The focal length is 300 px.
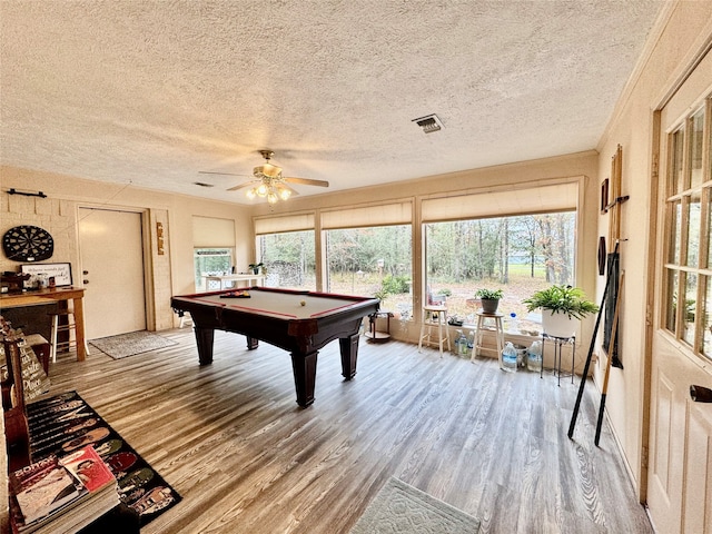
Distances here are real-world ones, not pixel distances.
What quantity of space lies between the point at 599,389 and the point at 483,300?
1.35 meters

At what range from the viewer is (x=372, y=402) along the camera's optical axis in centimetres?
279

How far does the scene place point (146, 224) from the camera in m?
5.23

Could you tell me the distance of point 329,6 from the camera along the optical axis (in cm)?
137

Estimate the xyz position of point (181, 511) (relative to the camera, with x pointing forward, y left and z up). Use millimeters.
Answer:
(1645, 942, -1321)

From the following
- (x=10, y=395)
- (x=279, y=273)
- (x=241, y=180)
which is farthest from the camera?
(x=279, y=273)

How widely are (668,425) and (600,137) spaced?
2659 millimetres

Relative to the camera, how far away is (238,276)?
6066 mm

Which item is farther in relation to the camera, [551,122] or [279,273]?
[279,273]

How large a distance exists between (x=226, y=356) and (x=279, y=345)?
5.44ft

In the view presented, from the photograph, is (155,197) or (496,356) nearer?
(496,356)

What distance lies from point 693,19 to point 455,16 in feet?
2.98

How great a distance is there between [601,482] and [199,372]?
3.68m

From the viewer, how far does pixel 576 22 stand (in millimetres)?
1472

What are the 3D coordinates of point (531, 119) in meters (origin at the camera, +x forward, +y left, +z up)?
(2.54, -1.47, 1.23)

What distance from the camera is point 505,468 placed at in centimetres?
193

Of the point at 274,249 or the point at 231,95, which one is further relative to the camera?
the point at 274,249

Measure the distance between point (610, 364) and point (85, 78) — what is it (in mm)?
3971

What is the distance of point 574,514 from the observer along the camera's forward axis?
1598 millimetres

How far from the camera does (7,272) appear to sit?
3832 mm

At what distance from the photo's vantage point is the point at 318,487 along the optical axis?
1807mm

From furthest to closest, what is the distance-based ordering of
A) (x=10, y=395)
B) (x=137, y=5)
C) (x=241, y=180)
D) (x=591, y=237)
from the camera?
(x=241, y=180)
(x=591, y=237)
(x=10, y=395)
(x=137, y=5)

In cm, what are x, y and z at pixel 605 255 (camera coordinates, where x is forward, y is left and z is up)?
(275, -226, 11)
